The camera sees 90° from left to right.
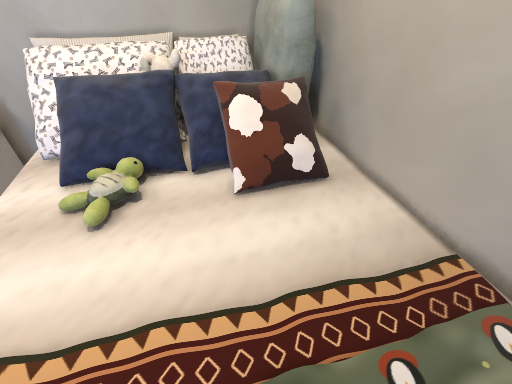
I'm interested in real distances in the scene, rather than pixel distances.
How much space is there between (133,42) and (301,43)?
2.532ft

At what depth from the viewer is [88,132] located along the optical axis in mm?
949

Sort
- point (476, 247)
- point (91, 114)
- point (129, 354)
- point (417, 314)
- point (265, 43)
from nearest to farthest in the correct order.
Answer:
point (129, 354), point (417, 314), point (476, 247), point (91, 114), point (265, 43)

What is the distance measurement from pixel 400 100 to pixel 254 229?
625mm

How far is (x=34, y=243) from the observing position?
2.461ft

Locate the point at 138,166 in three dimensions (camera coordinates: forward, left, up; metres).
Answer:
(0.943, 0.431, 0.094)

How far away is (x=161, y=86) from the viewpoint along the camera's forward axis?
1034 millimetres

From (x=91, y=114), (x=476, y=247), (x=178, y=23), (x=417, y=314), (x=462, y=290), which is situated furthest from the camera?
(x=178, y=23)

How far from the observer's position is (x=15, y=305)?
0.60 meters

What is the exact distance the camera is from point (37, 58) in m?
1.10

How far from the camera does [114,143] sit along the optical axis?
0.95 metres

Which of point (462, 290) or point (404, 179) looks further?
point (404, 179)

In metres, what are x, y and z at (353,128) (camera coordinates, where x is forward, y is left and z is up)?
(1.088, -0.413, 0.269)

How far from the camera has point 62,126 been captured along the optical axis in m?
0.96

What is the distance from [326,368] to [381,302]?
0.691 ft

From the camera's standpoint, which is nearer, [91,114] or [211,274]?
[211,274]

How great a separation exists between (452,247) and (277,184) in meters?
0.57

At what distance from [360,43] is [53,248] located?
122.5 cm

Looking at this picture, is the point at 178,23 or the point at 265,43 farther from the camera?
the point at 178,23

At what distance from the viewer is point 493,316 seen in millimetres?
537

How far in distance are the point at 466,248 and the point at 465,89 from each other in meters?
0.42

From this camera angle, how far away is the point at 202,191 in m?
0.94

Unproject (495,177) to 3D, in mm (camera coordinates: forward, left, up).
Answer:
(605, -563, 34)
